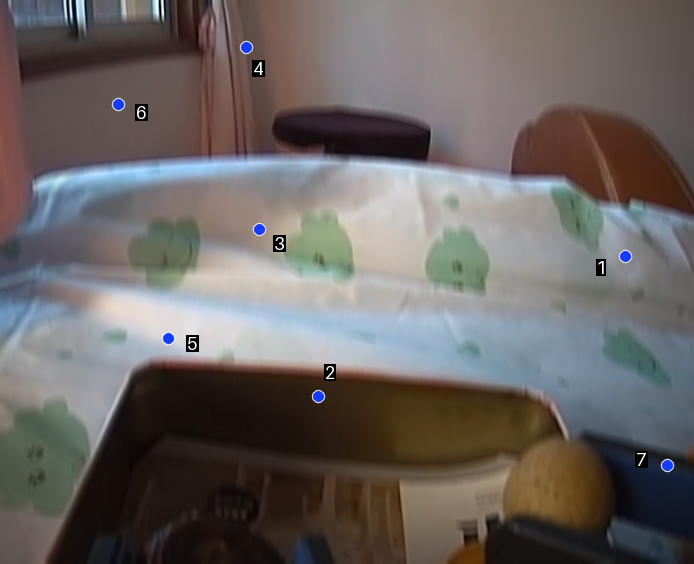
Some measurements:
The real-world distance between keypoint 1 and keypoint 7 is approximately 0.33 metres.
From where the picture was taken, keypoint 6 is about 1.65 metres away.
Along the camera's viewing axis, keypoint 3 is 0.36 metres out.
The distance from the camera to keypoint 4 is 2.34 metres.
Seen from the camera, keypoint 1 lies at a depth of 0.40 metres.
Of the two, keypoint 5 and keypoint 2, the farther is keypoint 5.
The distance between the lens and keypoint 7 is 0.11 metres.
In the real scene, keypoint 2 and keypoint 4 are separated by 2.43 metres, point to point.
